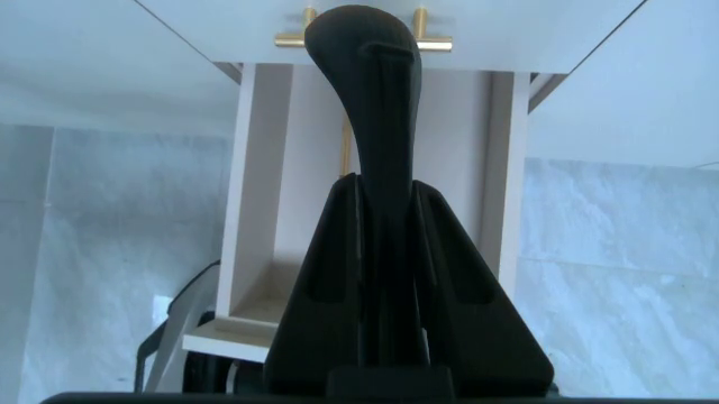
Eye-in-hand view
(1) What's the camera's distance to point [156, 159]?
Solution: ~105.5cm
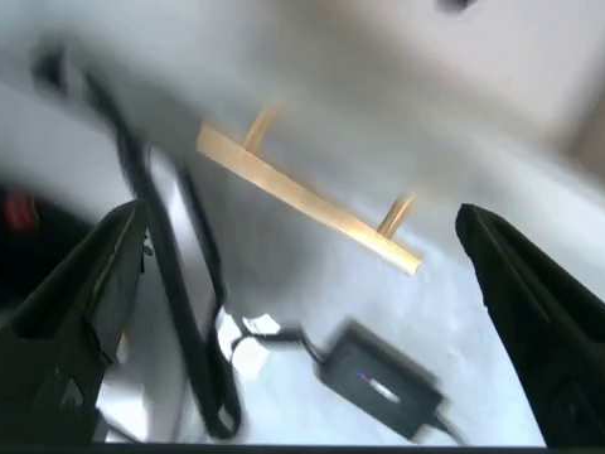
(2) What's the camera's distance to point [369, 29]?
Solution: ~30.6cm
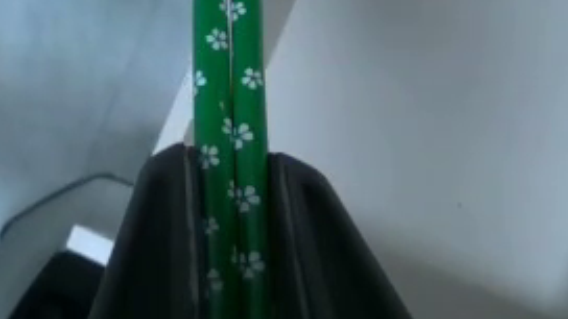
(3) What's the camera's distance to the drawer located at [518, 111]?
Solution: ~60.8cm
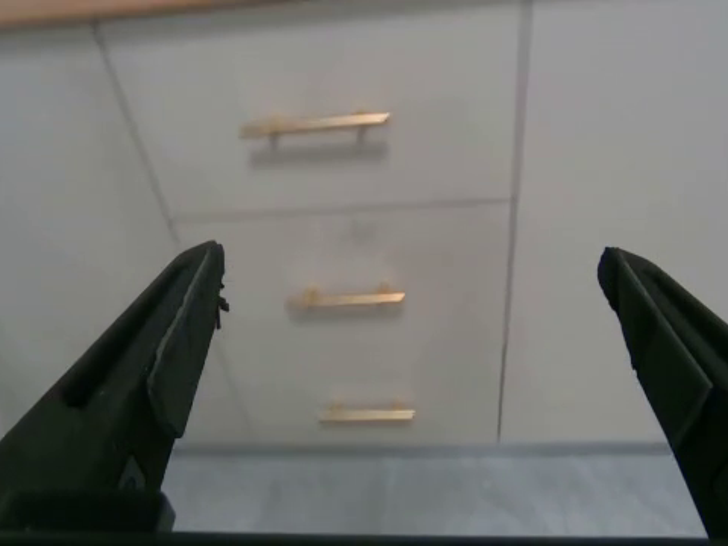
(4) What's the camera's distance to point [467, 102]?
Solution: ~48.9cm
